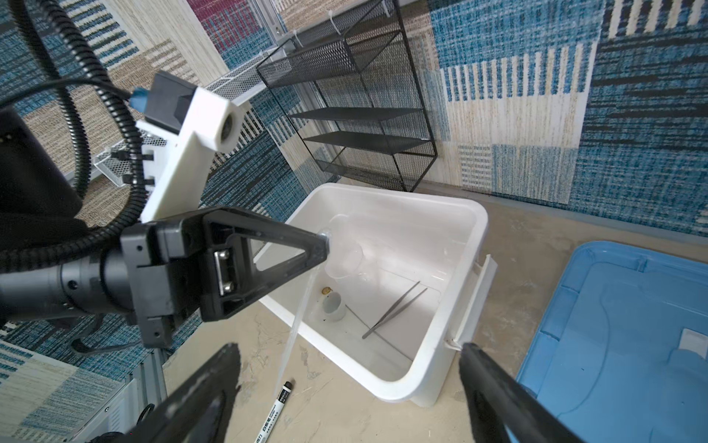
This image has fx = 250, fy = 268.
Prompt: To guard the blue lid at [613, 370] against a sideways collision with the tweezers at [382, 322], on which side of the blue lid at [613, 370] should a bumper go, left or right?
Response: Left

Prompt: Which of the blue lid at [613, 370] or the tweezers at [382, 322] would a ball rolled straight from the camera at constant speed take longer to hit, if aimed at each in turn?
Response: The tweezers

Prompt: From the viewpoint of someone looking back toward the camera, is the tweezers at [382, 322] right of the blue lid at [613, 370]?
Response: Yes

